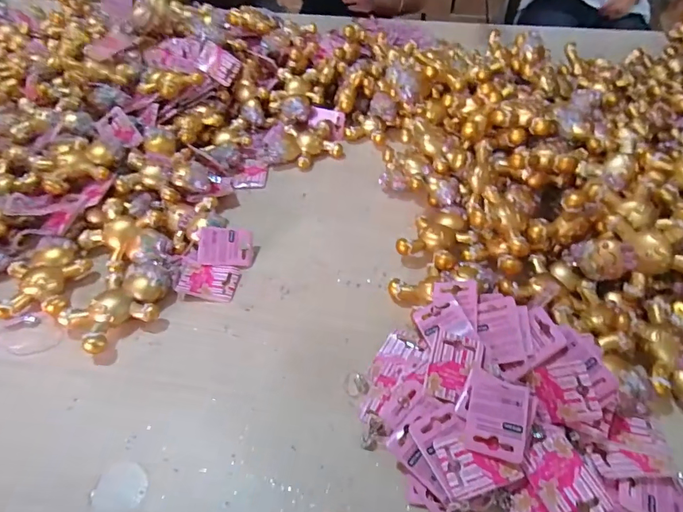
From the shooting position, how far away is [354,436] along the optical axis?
38.6 cm

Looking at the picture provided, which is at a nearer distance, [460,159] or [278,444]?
[278,444]

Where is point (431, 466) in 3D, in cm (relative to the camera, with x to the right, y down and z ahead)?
(7.2, 16.6, 34.1)

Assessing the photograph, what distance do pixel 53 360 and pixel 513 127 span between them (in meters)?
0.608

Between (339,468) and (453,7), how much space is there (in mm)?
2546

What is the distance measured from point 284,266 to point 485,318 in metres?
0.243

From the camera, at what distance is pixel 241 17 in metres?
0.827

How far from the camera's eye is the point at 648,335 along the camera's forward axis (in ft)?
1.326

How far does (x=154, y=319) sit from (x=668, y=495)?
0.497 metres

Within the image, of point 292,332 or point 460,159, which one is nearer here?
point 292,332

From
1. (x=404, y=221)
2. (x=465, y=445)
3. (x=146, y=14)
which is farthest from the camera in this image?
(x=146, y=14)

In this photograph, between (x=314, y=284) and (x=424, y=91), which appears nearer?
(x=314, y=284)

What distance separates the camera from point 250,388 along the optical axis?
16.70 inches

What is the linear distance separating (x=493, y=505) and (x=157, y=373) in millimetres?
326

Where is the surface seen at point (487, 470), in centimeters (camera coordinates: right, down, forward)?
(11.5, 16.8, 33.5)

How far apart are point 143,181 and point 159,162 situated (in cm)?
3.5

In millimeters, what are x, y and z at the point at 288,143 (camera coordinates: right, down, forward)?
(-81, -174, 676)

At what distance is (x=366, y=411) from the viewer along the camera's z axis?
15.71 inches

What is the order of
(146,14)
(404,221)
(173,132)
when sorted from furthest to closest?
(146,14)
(173,132)
(404,221)

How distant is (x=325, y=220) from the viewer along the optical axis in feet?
1.952

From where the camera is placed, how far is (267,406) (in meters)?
0.413

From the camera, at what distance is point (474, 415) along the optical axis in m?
0.355

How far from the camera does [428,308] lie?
0.439 m
